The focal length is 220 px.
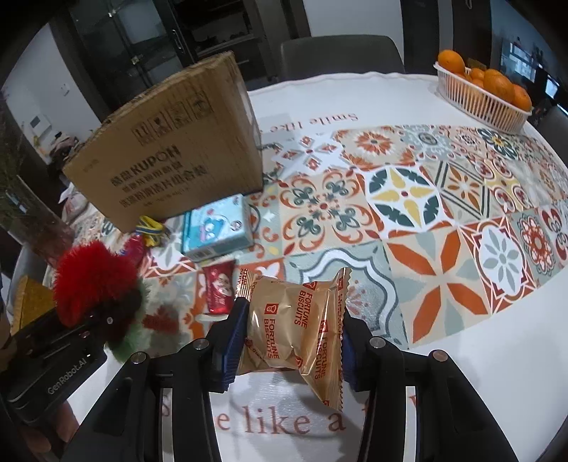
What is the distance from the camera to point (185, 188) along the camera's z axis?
0.221 m

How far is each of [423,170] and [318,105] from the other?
23.3 centimetres

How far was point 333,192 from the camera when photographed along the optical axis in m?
0.222

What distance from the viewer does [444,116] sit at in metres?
0.271

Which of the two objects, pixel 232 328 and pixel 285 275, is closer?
pixel 232 328

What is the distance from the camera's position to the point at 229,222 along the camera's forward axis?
197mm

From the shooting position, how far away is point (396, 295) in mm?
159

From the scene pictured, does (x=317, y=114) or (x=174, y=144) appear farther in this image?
(x=317, y=114)

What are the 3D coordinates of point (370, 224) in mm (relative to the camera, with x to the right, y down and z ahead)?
(79, -20, 196)

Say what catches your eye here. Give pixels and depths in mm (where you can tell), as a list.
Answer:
- biscuit packet [295, 320]: 95 mm
- tabletop [509, 367]

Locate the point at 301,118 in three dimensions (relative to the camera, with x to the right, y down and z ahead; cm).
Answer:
(2.3, -21.0, 32.2)

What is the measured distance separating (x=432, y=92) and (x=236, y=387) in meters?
0.622

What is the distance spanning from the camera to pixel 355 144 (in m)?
0.260

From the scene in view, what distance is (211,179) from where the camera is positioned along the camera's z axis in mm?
217

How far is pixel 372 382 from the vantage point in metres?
0.061

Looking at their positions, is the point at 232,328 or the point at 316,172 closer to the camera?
the point at 232,328

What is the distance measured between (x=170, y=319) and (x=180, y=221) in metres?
0.126

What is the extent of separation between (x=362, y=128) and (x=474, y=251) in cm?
22.9
